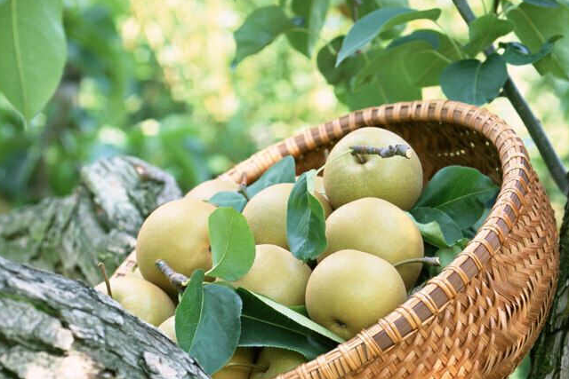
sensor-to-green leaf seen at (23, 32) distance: 33.8 inches.
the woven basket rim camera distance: 37.6 inches.
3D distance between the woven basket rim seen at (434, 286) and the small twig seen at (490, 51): 14.2 inches.
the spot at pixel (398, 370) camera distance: 37.8 inches.
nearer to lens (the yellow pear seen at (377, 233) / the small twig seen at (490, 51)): The yellow pear.
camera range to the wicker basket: 37.7 inches.
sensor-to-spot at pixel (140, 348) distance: 34.1 inches.
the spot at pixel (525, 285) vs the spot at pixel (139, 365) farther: The spot at pixel (525, 285).
